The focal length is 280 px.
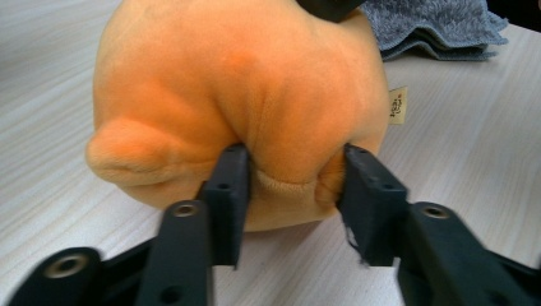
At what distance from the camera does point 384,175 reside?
0.078 metres

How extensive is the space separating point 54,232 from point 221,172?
117mm

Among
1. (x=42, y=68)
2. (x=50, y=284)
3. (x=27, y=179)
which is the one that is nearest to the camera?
(x=50, y=284)

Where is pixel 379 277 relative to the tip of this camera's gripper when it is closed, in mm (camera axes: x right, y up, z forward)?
(41, -50, 15)

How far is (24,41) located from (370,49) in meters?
0.293

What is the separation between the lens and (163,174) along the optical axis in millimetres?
88

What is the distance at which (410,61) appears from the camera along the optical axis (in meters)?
0.236

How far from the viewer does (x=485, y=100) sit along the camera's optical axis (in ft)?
0.682

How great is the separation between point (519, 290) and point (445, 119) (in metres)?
0.174

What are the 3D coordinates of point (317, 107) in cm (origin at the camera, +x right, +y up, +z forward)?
(1.4, 1.4, 8.4)

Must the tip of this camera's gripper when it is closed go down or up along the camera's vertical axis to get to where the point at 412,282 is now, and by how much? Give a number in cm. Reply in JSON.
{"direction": "down", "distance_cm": 2.5}

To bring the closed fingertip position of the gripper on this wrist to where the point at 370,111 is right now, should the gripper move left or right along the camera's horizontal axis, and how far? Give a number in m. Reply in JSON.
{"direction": "right", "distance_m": 0.025}

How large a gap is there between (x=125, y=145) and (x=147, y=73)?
22mm

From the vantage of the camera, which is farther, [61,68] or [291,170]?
[61,68]

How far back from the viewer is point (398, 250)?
0.247 feet

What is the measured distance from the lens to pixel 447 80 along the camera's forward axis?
0.221 metres

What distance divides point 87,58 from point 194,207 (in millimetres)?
226

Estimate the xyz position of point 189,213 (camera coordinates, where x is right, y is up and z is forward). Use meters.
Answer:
(-0.020, -0.015, 0.068)

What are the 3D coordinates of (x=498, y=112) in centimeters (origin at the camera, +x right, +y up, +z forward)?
(16.5, 2.9, 19.9)

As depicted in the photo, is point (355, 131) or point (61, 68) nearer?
point (355, 131)

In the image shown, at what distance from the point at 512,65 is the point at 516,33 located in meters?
0.063

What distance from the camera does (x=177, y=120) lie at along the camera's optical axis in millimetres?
86

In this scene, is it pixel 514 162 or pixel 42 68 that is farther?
pixel 42 68

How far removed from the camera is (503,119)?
195 mm

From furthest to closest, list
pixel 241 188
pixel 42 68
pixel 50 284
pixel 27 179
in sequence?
pixel 42 68 → pixel 27 179 → pixel 241 188 → pixel 50 284

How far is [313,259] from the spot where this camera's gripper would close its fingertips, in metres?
0.049

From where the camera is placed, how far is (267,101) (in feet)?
0.266
